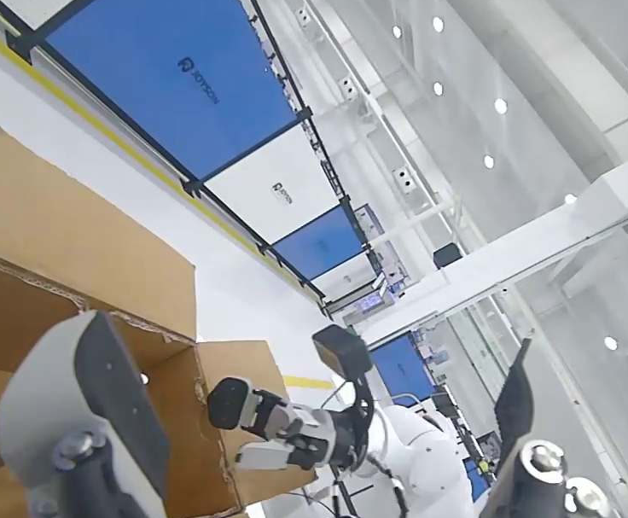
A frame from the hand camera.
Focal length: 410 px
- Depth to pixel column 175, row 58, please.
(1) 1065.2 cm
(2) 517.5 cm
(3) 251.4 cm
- (3) 251.4 cm
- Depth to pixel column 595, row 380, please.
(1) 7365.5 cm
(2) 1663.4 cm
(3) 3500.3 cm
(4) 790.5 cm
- (4) 790.5 cm
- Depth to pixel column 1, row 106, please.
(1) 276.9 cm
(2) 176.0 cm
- (2) 176.0 cm
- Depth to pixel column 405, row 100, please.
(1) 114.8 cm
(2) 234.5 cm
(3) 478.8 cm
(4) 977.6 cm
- (4) 977.6 cm
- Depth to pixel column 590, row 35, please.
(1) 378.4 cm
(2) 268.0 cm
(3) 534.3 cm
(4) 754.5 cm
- (4) 754.5 cm
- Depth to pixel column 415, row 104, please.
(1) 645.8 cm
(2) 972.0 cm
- (2) 972.0 cm
